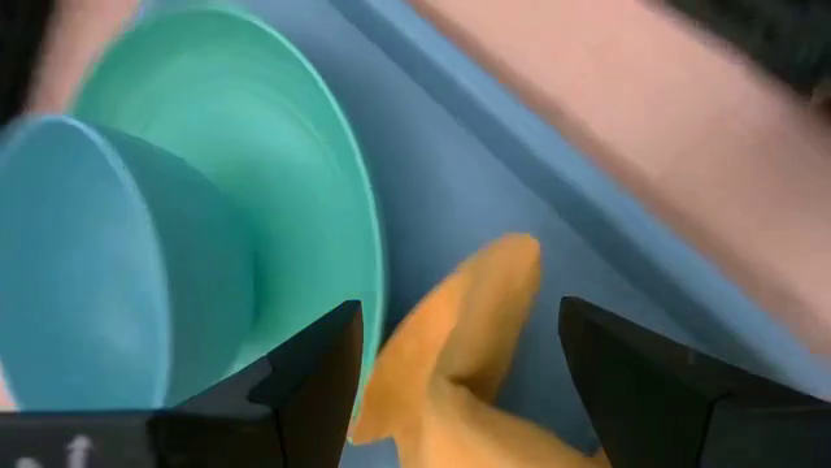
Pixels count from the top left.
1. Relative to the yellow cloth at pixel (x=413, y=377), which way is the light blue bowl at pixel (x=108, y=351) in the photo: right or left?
left
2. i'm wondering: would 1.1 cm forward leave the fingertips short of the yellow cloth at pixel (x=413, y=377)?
Yes.
